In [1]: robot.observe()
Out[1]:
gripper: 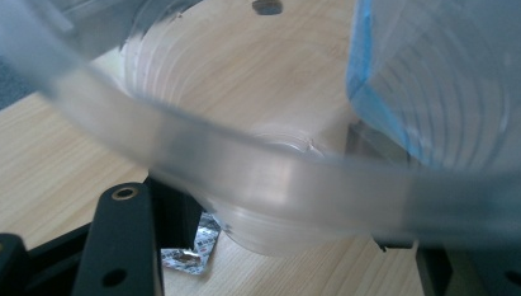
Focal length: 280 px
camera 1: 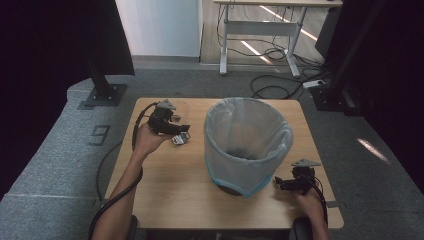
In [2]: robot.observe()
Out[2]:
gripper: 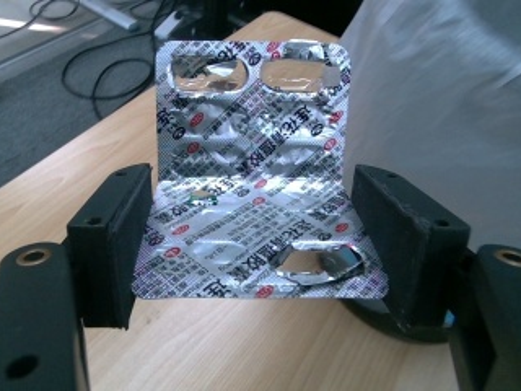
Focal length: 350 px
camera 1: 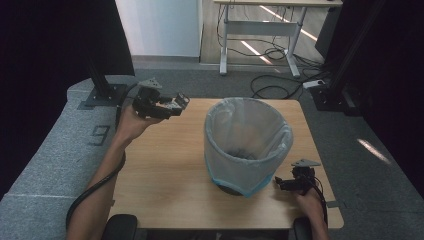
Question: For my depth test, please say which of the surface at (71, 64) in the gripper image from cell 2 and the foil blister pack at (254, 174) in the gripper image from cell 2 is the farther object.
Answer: the surface at (71, 64) in the gripper image from cell 2

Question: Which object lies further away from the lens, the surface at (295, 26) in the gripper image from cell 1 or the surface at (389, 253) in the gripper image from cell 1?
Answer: the surface at (295, 26) in the gripper image from cell 1

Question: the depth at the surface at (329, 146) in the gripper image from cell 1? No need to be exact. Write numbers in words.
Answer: thirty centimetres

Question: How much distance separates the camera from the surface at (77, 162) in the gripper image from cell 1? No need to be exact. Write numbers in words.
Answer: twenty-eight centimetres

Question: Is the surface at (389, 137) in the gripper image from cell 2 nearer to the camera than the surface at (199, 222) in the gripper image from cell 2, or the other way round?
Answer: the surface at (199, 222) in the gripper image from cell 2

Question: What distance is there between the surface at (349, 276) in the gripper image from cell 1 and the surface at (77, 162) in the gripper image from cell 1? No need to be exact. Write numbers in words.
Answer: twenty-eight centimetres

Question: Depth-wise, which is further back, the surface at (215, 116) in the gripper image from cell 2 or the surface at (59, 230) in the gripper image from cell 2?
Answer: the surface at (59, 230) in the gripper image from cell 2

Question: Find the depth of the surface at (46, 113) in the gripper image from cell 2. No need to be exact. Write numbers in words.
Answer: one hundred thirty-two centimetres

